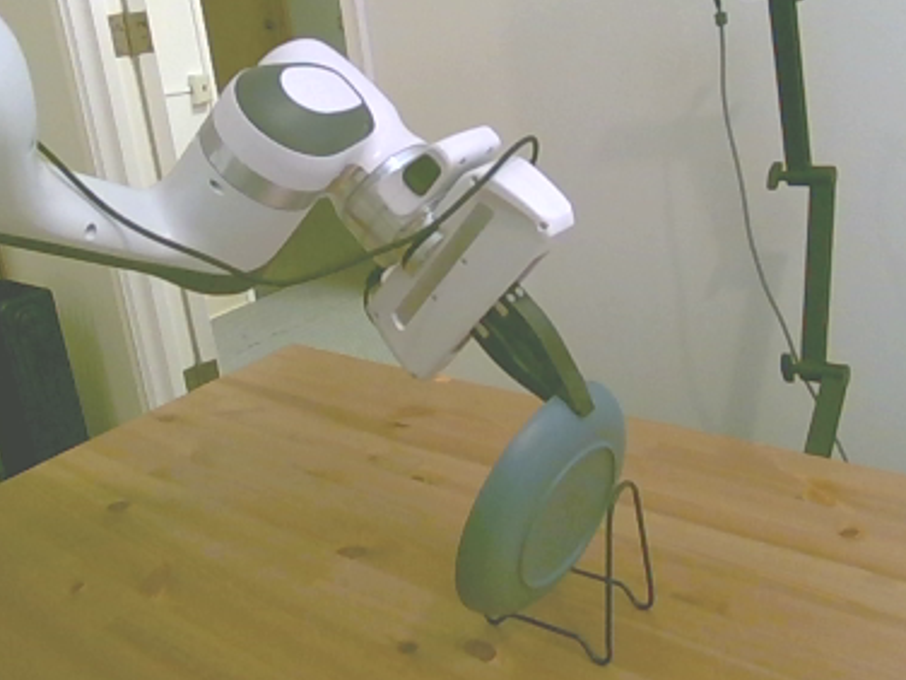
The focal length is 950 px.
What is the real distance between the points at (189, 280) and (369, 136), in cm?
16.3
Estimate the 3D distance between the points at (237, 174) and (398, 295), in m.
0.170
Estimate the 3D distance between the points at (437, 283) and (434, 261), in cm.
1.6
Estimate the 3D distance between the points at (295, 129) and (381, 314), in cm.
19.2
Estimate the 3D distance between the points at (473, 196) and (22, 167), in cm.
28.4
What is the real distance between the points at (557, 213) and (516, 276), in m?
0.073
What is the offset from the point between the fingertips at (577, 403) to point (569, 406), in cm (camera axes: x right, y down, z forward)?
-0.6, 0.0, -0.9
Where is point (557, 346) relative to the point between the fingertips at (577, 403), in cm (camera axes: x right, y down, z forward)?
-1.3, -4.0, 0.3
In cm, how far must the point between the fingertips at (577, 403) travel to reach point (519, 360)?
5.0
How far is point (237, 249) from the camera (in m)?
0.654
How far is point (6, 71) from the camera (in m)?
0.481
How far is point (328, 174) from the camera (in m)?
0.640
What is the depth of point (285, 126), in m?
0.605
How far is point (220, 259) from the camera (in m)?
0.658
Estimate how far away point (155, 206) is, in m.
0.657
